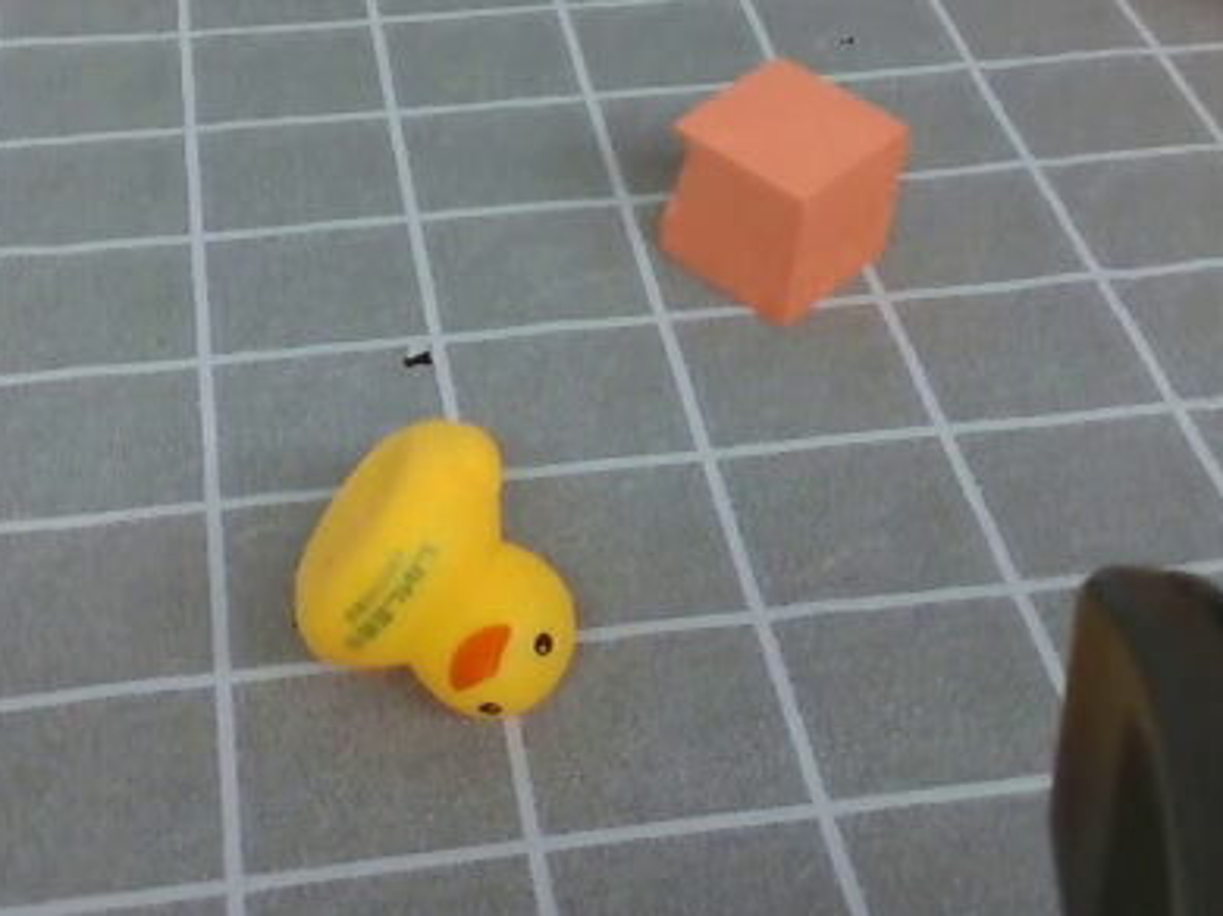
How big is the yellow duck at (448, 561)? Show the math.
Actual size ≈ 4.8 cm
Endpoints: (324, 516), (571, 607)
Apparent size = sqrt((571 - 324)^2 + (607 - 516)^2) = 263 px
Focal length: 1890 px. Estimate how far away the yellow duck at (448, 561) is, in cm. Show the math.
Depth = focal length * actual size / apparent size = 1890 * 4.8 / 263 = 34.5 cm
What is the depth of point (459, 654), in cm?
32.7
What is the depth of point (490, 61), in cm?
50.3
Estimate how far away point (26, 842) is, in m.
0.322
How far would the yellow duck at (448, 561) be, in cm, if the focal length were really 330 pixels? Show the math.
Depth = focal length * actual size / apparent size = 330 * 4.8 / 263 = 6.0 cm
